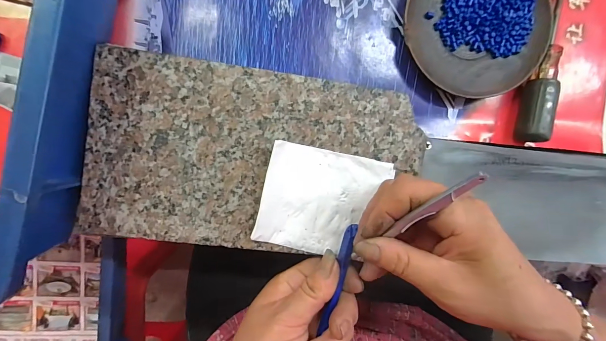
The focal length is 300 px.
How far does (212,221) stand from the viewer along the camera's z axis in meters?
0.218

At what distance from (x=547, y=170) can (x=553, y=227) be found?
50 millimetres

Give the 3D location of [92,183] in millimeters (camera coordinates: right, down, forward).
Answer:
(-149, 9, 210)

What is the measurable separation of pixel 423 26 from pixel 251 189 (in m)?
0.186

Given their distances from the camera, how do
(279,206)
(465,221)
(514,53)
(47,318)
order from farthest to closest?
(47,318), (514,53), (279,206), (465,221)

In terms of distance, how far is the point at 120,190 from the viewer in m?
0.212

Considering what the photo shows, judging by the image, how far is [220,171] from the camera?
21.6 cm

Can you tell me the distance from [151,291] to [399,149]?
95.1 centimetres

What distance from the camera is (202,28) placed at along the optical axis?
0.231 metres

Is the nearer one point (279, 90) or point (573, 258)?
point (279, 90)

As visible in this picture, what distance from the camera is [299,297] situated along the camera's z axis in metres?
0.202

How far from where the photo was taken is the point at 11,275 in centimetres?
16.1

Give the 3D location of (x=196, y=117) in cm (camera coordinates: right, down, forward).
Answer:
(-7.6, -3.8, 21.2)

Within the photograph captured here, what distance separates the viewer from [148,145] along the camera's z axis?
0.211 m

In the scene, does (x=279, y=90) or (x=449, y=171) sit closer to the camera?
(x=279, y=90)

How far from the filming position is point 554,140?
25.5 centimetres

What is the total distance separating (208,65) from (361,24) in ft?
0.413

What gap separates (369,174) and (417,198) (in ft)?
0.173

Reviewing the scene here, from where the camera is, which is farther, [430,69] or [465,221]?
[430,69]

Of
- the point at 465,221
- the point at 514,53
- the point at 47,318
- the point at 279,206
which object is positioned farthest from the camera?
the point at 47,318

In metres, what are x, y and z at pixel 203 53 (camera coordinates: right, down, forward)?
(-0.078, -0.092, 0.232)

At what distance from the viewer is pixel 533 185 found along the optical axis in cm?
25.0

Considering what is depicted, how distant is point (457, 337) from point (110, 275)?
40.0cm
